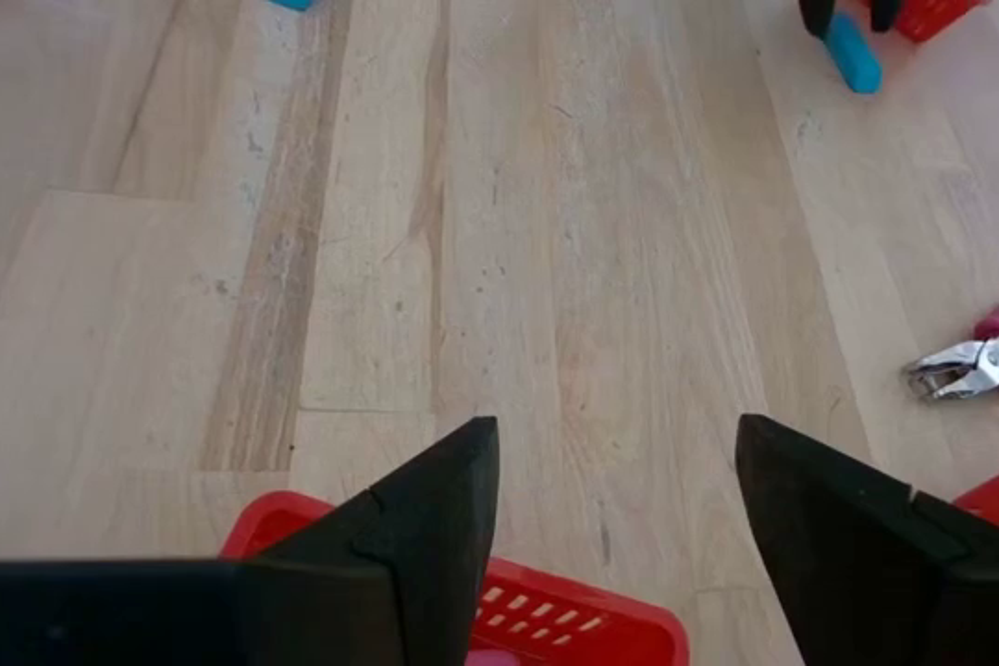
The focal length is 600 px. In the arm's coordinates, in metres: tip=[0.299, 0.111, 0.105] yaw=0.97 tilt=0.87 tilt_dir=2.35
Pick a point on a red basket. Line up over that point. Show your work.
Red basket: pixel (550, 618)
Going straight down, the gripper lands at: (515, 537)
Offset right in the image ≈ 0.004 m
Offset up in the image ≈ -0.027 m
Image right, in the arm's axes = (cos(yaw), sin(yaw)) = (cos(0.97), sin(0.97)) = (0.565, 0.825)
Image up, in the arm's axes = (-sin(yaw), cos(yaw)) = (-0.825, 0.565)
Move = offset right × image right + offset up × image up = 0.004 × (0.565, 0.825) + (-0.027) × (-0.825, 0.565) = (0.025, -0.012) m
Goal = tip + move = (0.299, 0.111) + (0.025, -0.012) = (0.324, 0.099) m
Distance to move = √(0.025² + (-0.012)²) = 0.028 m
Lined up before the move (within 0.02 m)? 0.028 ≥ 0.02, so no
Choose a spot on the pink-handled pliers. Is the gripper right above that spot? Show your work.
Pink-handled pliers: pixel (983, 363)
Going straight down, the gripper lands at: (515, 537)
Offset right in the image ≈ 0.217 m
Offset up in the image ≈ 0.086 m
Image right, in the arm's axes = (cos(yaw), sin(yaw)) = (cos(0.97), sin(0.97)) = (0.565, 0.825)
Image up, in the arm's axes = (-sin(yaw), cos(yaw)) = (-0.825, 0.565)
Move = offset right × image right + offset up × image up = 0.217 × (0.565, 0.825) + 0.086 × (-0.825, 0.565) = (0.052, 0.228) m
Goal = tip + move = (0.299, 0.111) + (0.052, 0.228) = (0.351, 0.339) m
Distance to move = √(0.052² + 0.228²) = 0.234 m
Lined up (within 0.02 m)? 0.234 ≥ 0.02, so no
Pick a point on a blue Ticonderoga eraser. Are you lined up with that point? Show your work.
Blue Ticonderoga eraser: pixel (859, 65)
Going straight down, the gripper lands at: (515, 537)
Offset right in the image ≈ 0.204 m
Offset up in the image ≈ 0.290 m
Image right, in the arm's axes = (cos(yaw), sin(yaw)) = (cos(0.97), sin(0.97)) = (0.565, 0.825)
Image up, in the arm's axes = (-sin(yaw), cos(yaw)) = (-0.825, 0.565)
Move = offset right × image right + offset up × image up = 0.204 × (0.565, 0.825) + 0.290 × (-0.825, 0.565) = (-0.124, 0.332) m
Goal = tip + move = (0.299, 0.111) + (-0.124, 0.332) = (0.175, 0.443) m
Distance to move = √((-0.124)² + 0.332²) = 0.354 m
Lined up (within 0.02 m)? 0.354 ≥ 0.02, so no
